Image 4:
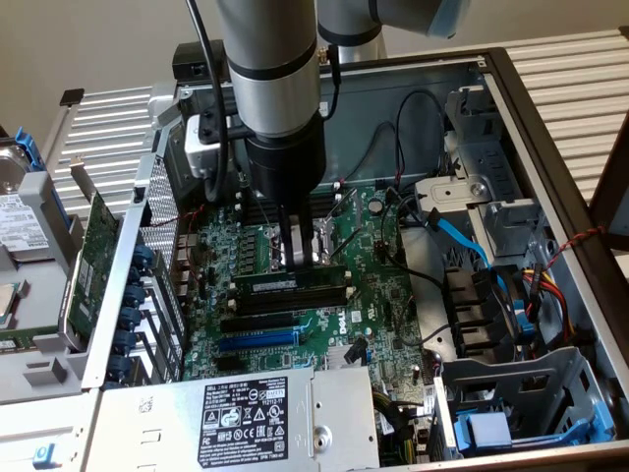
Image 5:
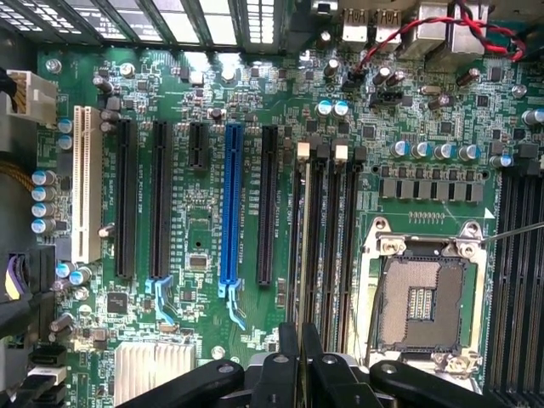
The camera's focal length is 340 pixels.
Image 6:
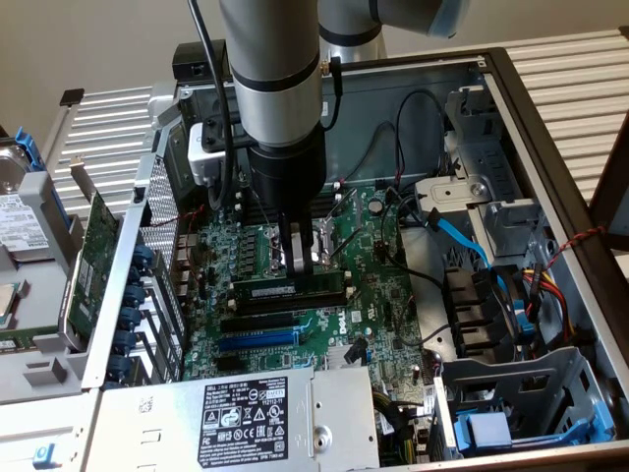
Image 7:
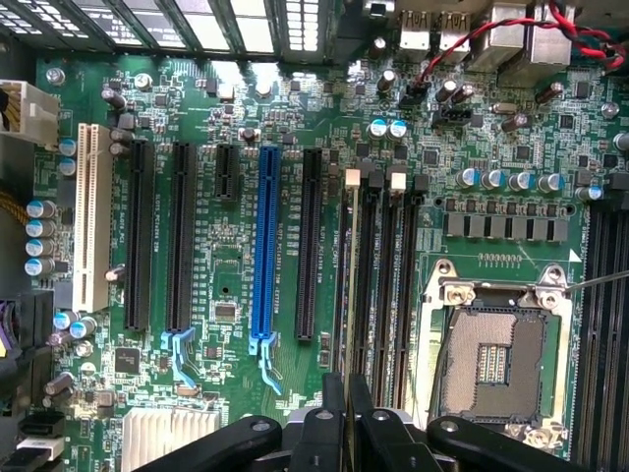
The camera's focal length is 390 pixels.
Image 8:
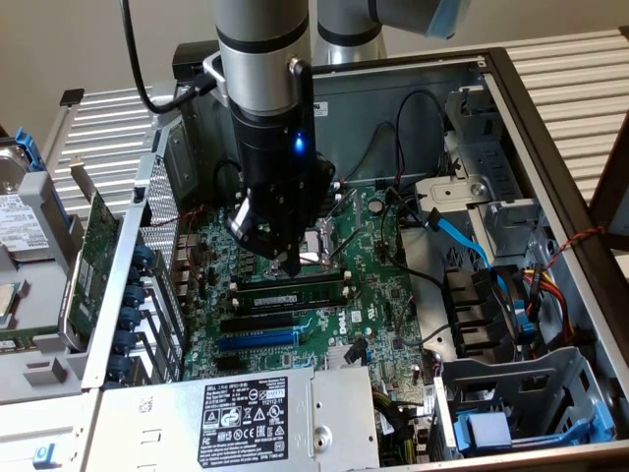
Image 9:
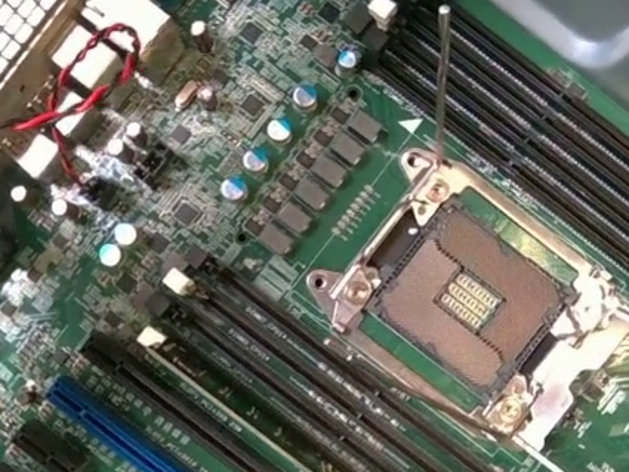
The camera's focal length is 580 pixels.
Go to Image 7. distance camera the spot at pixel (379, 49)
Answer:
17.8 centimeters
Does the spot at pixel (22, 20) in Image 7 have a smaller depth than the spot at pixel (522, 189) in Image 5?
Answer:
yes
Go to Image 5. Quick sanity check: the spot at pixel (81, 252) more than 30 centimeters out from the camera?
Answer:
no
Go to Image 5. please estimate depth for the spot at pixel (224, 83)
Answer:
19.4 centimeters
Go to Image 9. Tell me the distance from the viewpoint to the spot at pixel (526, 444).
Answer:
19.7 centimeters
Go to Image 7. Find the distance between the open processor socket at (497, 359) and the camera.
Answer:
19.3 centimeters
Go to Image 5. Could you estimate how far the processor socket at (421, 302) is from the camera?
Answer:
20.1 centimeters
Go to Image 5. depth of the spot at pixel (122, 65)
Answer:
19.1 centimeters
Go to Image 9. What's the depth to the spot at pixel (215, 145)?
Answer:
21.6 centimeters
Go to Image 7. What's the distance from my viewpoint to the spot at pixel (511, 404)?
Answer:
19.4 centimeters
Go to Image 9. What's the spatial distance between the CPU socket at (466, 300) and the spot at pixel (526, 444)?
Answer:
5.4 centimeters
